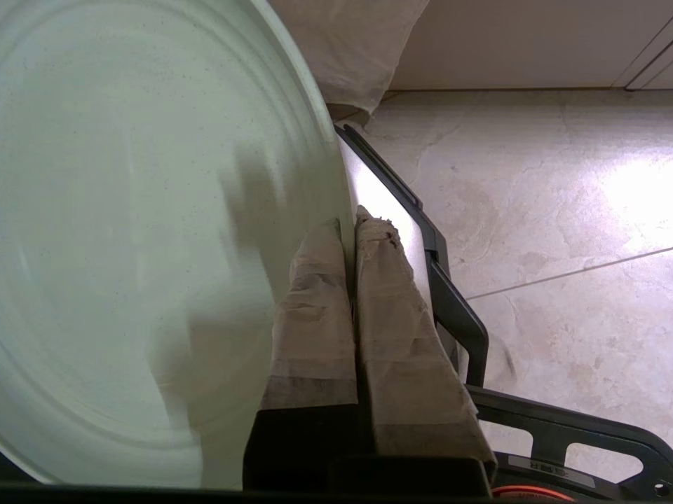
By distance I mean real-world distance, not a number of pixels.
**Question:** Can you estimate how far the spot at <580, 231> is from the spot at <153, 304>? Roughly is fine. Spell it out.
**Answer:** fifty-nine centimetres

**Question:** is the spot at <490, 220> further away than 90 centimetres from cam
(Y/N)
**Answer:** N

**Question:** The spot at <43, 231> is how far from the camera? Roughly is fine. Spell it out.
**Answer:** nineteen centimetres

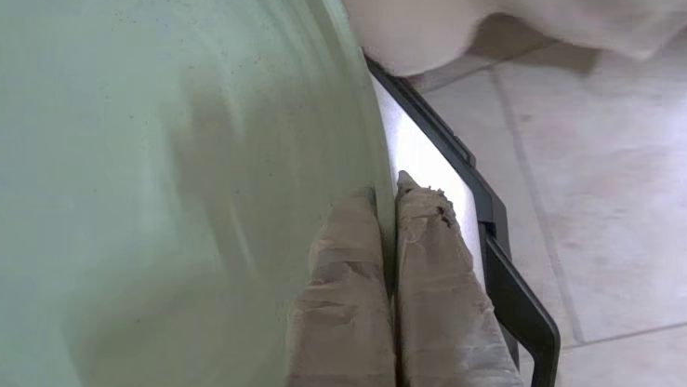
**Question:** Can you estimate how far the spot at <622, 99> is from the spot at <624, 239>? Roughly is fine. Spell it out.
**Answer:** fifteen centimetres

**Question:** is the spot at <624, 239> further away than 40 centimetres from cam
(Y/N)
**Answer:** Y

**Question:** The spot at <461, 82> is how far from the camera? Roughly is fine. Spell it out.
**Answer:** sixty-eight centimetres

